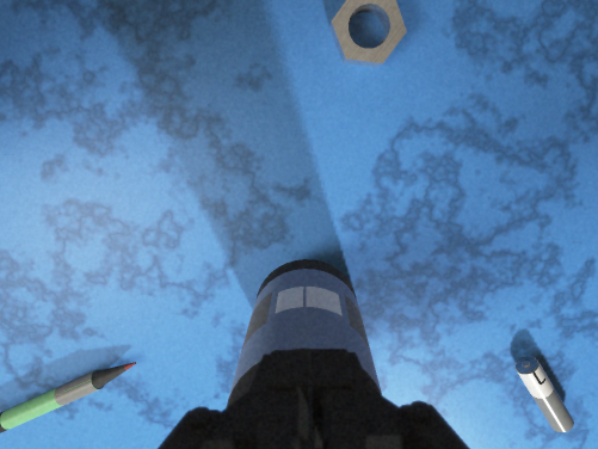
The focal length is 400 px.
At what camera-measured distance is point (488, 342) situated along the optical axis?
0.251m

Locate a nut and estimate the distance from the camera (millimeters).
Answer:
(382, 12), 189 millimeters

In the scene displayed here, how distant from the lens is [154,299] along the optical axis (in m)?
0.247

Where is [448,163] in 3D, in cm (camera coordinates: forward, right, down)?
(22.1, 8.4, -3.5)

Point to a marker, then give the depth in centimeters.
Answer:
(54, 399), 25.4 centimeters

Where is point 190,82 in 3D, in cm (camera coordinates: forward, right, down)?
(21.3, -5.8, -7.6)

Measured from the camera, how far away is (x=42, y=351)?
258mm

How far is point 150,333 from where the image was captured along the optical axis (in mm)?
254

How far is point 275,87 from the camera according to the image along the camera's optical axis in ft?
0.696

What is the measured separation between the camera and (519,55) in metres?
0.205

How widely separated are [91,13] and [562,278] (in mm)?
303

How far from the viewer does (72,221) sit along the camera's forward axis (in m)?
0.235

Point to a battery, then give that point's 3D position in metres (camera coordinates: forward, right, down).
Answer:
(544, 394), at (0.244, 0.149, 0.102)

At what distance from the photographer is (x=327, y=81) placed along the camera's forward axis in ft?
0.691
